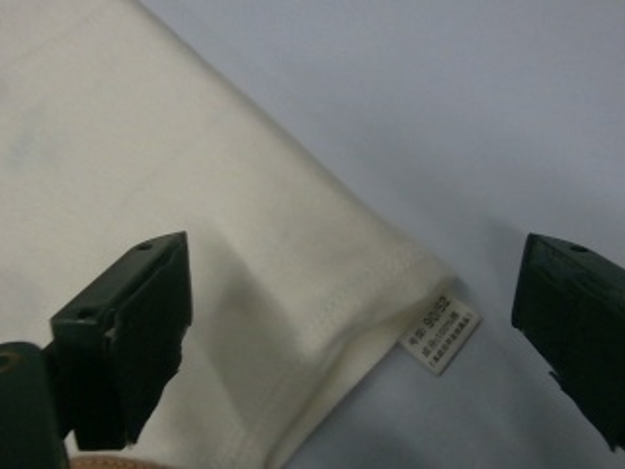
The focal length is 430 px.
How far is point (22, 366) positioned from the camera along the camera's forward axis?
0.196ft

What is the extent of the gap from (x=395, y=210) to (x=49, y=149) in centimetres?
11.7

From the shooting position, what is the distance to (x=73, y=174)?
0.452 ft

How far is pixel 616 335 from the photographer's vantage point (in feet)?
0.219

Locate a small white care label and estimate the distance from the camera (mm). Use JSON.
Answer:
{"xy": [440, 337], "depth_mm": 109}

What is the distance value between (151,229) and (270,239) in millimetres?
37

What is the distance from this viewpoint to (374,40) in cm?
14.8

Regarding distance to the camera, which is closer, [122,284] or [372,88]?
[122,284]

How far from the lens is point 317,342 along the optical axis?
0.364ft

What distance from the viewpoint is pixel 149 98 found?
0.482ft

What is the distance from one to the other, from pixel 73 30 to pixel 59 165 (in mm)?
63

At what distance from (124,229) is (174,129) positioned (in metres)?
0.037

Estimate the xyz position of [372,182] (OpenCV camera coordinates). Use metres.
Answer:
(0.018, -0.015, 0.127)

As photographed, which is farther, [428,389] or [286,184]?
[286,184]

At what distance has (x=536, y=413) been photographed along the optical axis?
0.331 ft

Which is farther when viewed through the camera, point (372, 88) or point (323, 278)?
point (372, 88)

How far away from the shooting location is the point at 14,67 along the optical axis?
0.523 feet

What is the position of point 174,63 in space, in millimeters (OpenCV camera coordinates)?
(-50, -62, 152)
